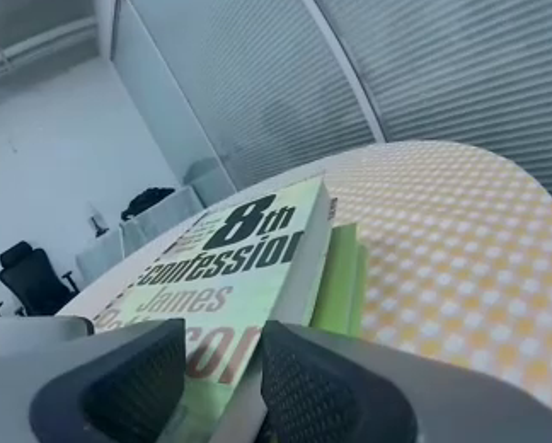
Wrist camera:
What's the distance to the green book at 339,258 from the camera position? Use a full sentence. In camera coordinates, the green book at 339,258 has a depth of 22.9 centimeters.
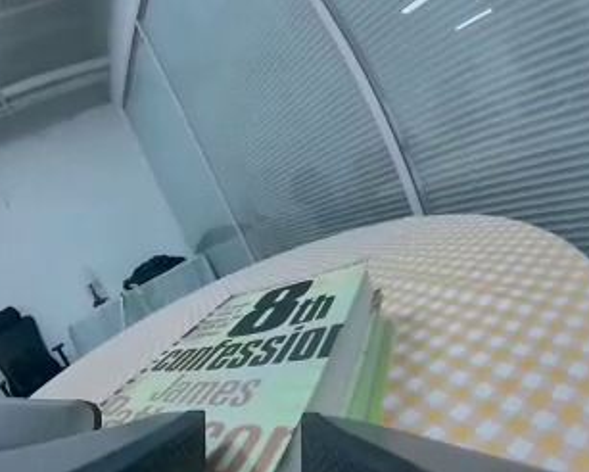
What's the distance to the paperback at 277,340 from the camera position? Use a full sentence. In camera coordinates, the paperback at 277,340 has a depth of 15.2 centimeters.
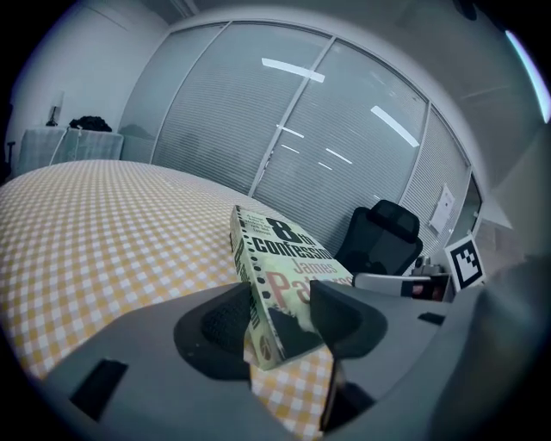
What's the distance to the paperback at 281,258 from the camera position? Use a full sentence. In camera coordinates, the paperback at 281,258 has a depth of 15.4 centimeters.
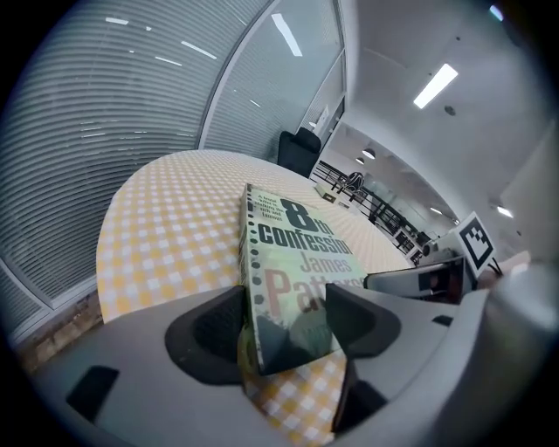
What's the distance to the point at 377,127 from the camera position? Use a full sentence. In camera coordinates, the point at 377,127 has a depth of 234.6 centimeters.
